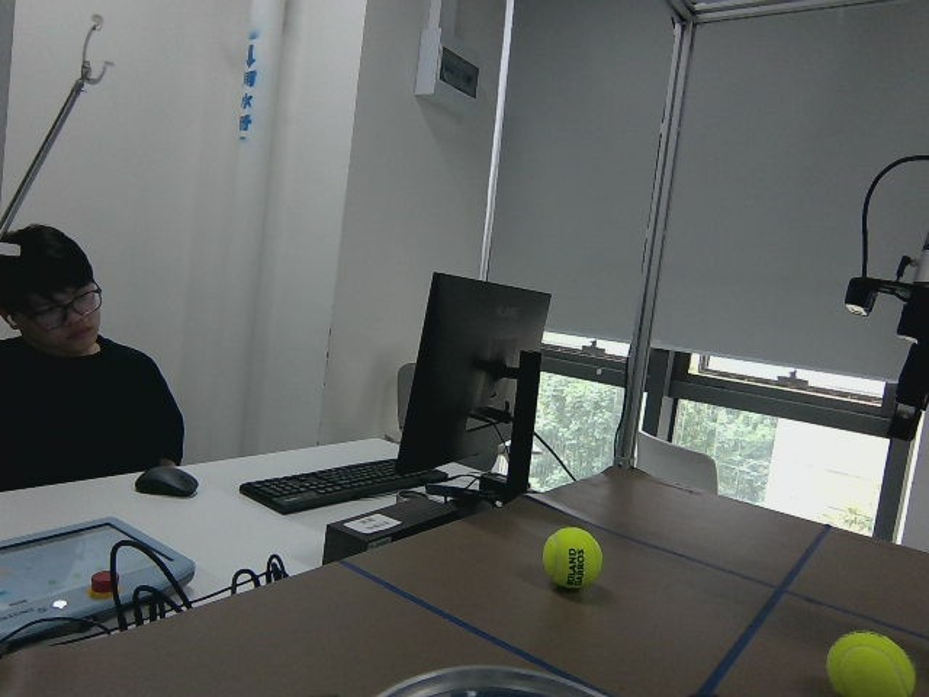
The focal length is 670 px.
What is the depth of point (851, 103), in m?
2.39
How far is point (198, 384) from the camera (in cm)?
265.6
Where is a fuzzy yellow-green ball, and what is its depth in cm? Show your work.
Location: (572, 555)
Opposite edges: (572, 527), (572, 588)
Size in the image = 588 - 527 = 61 px
Real size ≈ 6.7 cm
Depth = focal length · real size / size in the image = 670 · 6.7 / 61 = 73.6 cm
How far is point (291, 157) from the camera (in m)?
2.53
